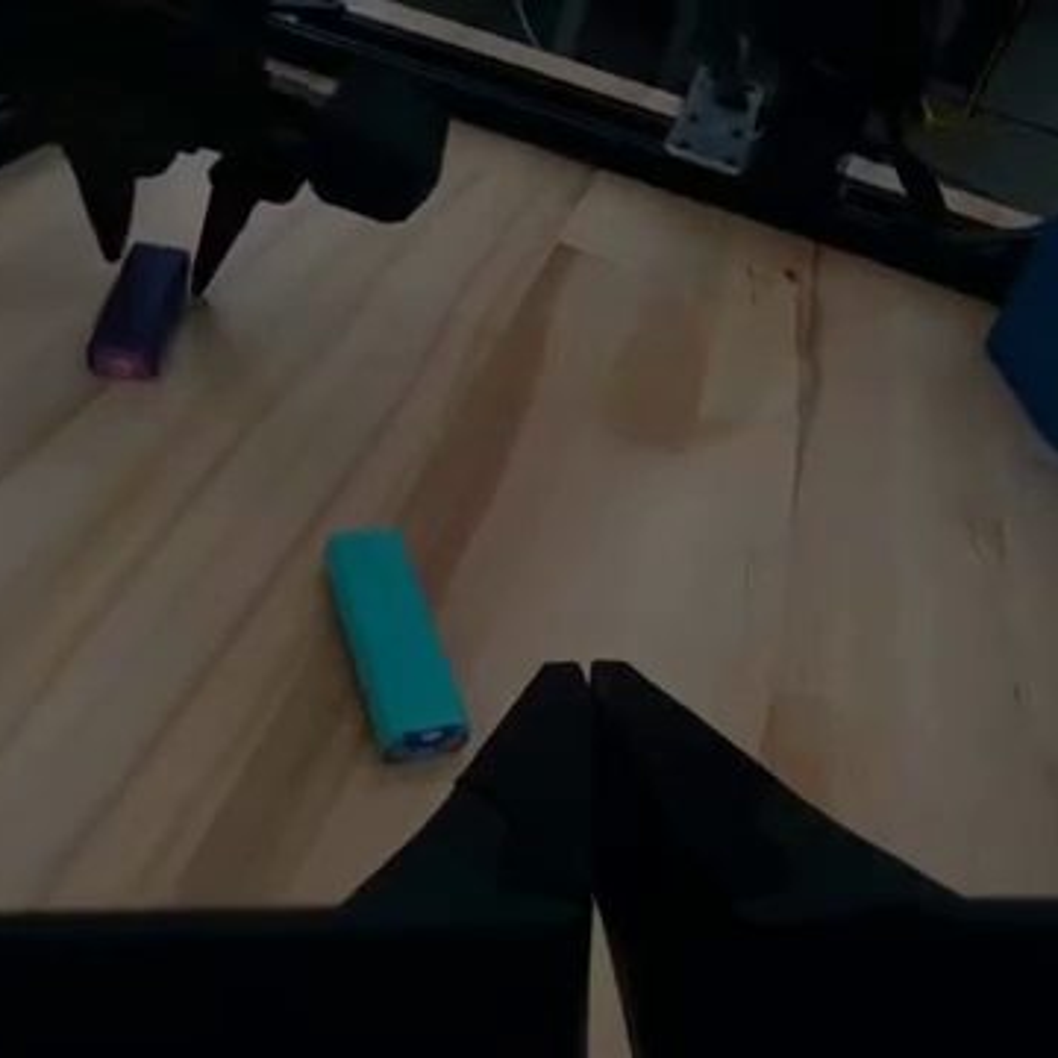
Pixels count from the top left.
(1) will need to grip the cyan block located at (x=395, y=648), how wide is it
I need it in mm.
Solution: 25 millimeters
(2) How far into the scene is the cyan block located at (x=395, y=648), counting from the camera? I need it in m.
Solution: 0.274 meters
